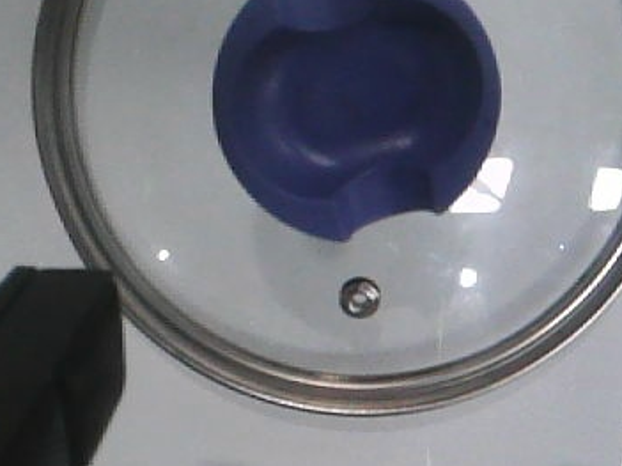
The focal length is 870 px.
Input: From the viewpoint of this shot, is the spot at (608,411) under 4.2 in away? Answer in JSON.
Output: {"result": false}
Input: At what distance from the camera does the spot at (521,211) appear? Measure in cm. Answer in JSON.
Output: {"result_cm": 23.4}
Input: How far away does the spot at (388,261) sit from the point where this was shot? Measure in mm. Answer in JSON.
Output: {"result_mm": 240}
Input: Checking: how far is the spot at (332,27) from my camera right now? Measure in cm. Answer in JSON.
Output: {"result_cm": 18.5}
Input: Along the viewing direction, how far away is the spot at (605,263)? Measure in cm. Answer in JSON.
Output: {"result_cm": 23.3}
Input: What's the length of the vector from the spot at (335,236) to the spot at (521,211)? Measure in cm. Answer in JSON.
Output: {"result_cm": 7.3}
